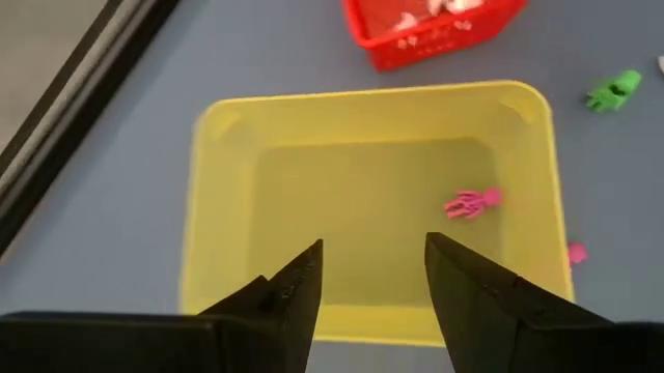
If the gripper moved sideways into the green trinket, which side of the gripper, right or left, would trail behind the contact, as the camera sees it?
Left.
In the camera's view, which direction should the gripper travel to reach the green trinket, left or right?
Right.
